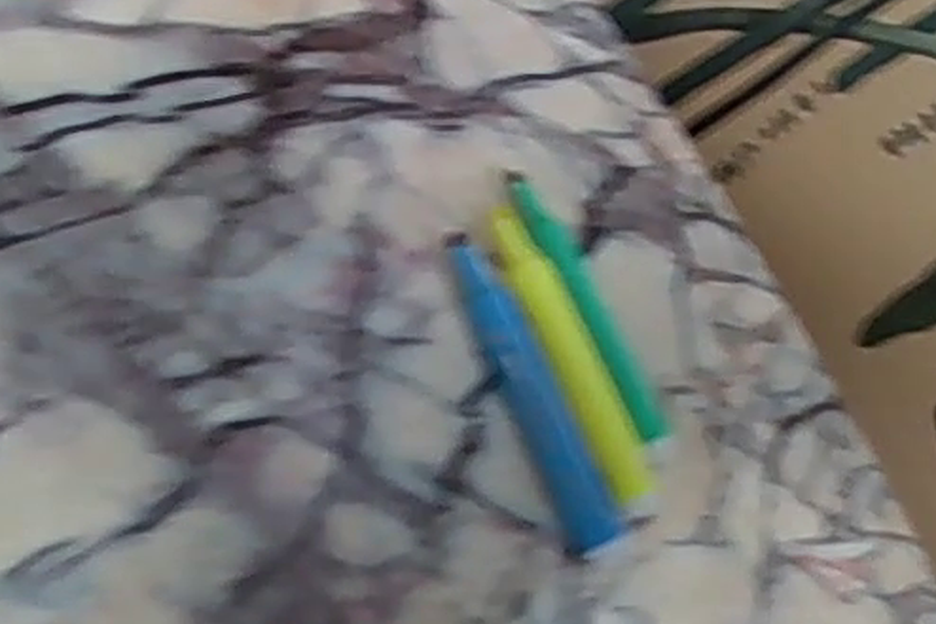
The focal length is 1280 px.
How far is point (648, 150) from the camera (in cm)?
60.4
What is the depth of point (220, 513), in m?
0.317
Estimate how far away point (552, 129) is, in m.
0.536
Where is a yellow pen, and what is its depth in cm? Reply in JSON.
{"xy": [529, 274], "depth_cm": 44.7}
